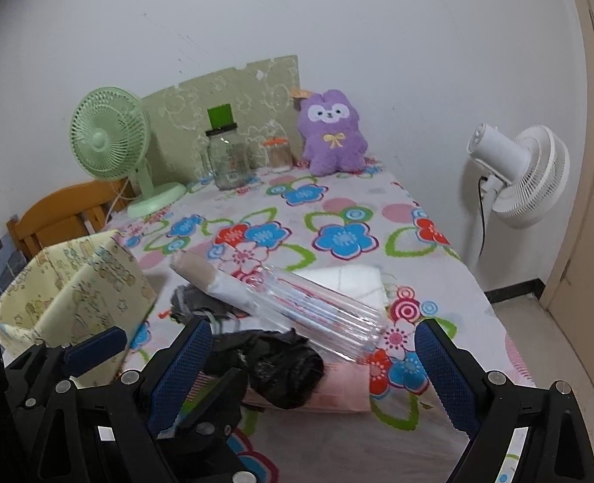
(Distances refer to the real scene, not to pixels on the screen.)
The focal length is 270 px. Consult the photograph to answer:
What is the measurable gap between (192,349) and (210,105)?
0.678m

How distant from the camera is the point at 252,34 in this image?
51.1cm

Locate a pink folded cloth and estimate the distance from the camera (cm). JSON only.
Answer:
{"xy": [341, 389], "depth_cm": 16.0}

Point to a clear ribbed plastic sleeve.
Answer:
(319, 308)

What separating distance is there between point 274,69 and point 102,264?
585 mm

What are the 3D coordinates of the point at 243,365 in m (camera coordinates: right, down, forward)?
(-0.036, 0.080, 0.159)

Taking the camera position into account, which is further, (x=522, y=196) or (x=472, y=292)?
(x=522, y=196)

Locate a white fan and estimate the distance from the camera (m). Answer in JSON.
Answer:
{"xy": [519, 176], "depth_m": 0.464}

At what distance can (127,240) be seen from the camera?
46.5cm

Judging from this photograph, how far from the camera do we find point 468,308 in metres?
0.201

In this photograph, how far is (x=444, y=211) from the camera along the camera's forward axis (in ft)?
2.452

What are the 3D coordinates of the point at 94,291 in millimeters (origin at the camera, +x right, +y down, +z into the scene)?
(-187, 44, 191)

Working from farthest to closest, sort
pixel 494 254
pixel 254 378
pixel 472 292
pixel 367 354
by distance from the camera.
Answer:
1. pixel 494 254
2. pixel 472 292
3. pixel 367 354
4. pixel 254 378

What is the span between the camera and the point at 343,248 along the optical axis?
0.316 metres

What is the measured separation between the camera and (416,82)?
1.826ft

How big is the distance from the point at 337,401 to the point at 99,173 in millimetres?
630

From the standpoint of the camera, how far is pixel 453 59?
19.83 inches

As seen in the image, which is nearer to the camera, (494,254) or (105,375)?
(105,375)

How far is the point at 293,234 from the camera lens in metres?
0.363

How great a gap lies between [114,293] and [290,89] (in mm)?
590

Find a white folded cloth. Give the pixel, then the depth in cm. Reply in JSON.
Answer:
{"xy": [345, 278], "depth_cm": 22.6}
